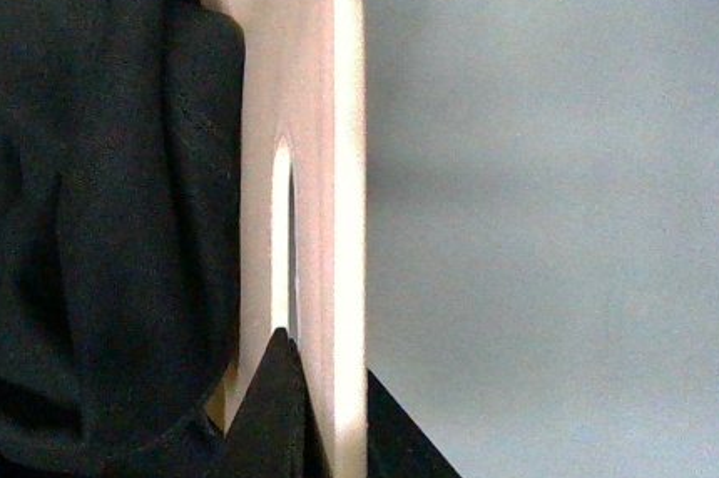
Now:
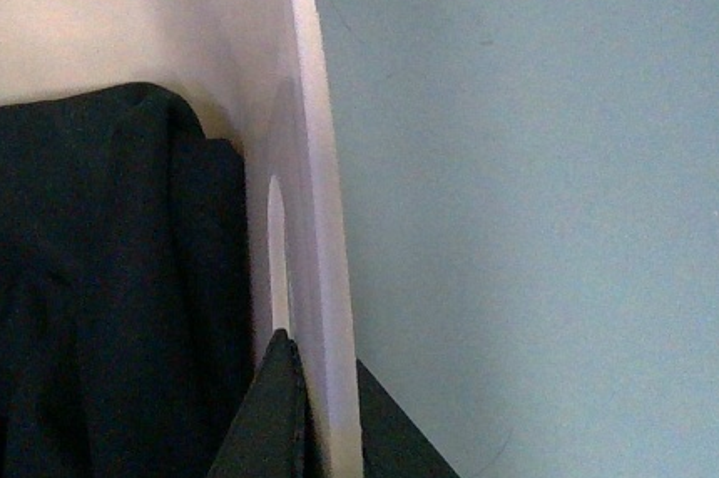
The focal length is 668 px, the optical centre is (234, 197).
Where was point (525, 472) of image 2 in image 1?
[520, 224]
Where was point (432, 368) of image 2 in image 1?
[464, 130]
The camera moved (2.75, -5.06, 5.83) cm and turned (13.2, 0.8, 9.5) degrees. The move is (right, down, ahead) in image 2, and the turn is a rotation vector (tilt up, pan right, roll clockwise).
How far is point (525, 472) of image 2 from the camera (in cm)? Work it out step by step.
In image 1: (520, 224)
Lens distortion: small
Corrected for the turn = (520, 224) rotated by (-13.2, -0.8, -9.5) degrees = (530, 332)
Disparity in y = 332 - 472 = -140 px
Pixels from centre = 332 - 197 = 135 px
Depth = (focal length × move down - pixels from centre × move ahead) / disparity = (668 × (-5.06) - 135 × 5.83) / (-140) = (-3380.08 - 787.05) / (-140) = -4167.13 / (-140) = 29.8 cm
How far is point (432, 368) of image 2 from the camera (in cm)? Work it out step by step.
In image 1: (464, 130)
Lens distortion: small
Corrected for the turn = (464, 130) rotated by (-13.2, -0.8, -9.5) degrees = (452, 248)
Disparity in y = 248 - 368 = -120 px
Pixels from centre = 248 - 197 = 51 px
Depth = (focal length × move down - pixels from centre × move ahead) / disparity = (668 × (-5.06) - 51 × 5.83) / (-120) = (-3380.08 - 297.33) / (-120) = -3677.41 / (-120) = 30.6 cm
